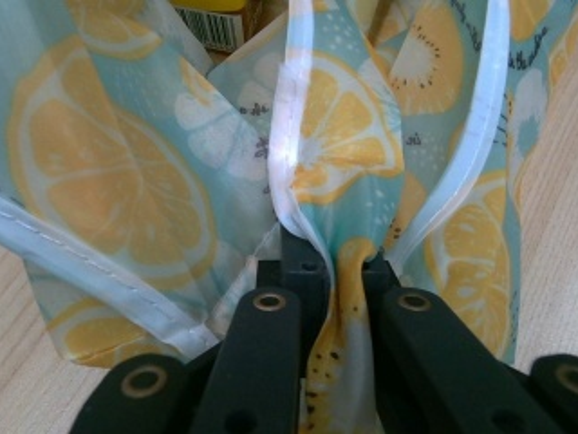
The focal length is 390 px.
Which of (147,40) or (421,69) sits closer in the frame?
(147,40)

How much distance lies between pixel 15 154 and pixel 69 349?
1.81 inches

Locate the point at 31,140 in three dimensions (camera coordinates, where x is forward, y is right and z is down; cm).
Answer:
(7.4, -5.0, -1.5)

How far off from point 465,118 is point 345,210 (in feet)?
0.127

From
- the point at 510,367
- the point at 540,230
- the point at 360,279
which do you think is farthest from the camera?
the point at 540,230

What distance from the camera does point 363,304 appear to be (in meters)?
0.080

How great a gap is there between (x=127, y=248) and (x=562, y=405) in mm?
80

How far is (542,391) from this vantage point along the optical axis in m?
0.056

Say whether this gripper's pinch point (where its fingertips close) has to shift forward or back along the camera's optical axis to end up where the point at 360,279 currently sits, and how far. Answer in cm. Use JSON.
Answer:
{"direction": "back", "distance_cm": 3.0}

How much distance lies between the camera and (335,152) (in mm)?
93

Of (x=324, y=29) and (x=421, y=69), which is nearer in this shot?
(x=324, y=29)

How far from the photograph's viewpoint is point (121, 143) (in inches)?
3.32

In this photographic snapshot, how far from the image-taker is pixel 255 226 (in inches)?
3.99

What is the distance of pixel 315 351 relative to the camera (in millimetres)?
82

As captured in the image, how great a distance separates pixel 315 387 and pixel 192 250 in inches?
1.65

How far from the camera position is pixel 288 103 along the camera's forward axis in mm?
93

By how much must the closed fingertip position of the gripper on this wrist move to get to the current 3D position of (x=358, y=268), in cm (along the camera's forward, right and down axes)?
(-2.9, 0.8, 0.4)

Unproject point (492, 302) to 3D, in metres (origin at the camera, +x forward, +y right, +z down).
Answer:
(0.098, 0.050, 0.021)

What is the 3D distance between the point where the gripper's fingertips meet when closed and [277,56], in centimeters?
5.9

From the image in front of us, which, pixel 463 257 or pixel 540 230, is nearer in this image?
pixel 463 257

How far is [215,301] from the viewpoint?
0.316ft

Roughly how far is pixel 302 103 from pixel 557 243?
0.363 ft

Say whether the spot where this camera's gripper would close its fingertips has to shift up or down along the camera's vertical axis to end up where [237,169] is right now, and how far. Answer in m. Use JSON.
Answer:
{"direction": "up", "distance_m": 0.020}

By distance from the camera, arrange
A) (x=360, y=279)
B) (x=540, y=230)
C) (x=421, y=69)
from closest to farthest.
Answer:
(x=360, y=279), (x=421, y=69), (x=540, y=230)

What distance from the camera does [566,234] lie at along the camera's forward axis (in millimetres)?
143

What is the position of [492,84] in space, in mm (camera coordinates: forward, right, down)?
(95, 49, -32)

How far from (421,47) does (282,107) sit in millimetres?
55
